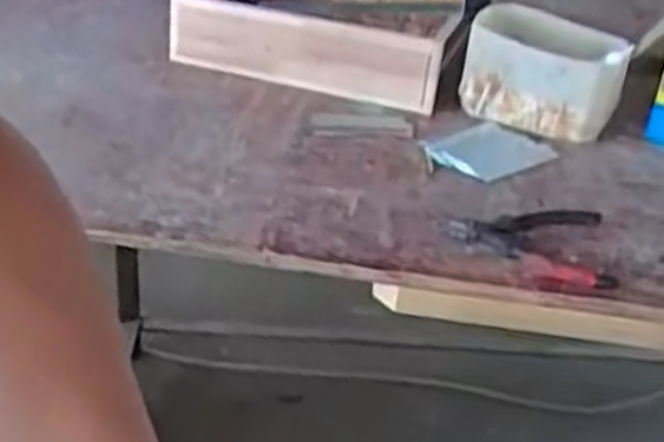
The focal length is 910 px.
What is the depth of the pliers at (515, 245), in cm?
90.3
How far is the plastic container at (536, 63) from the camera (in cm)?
112.1
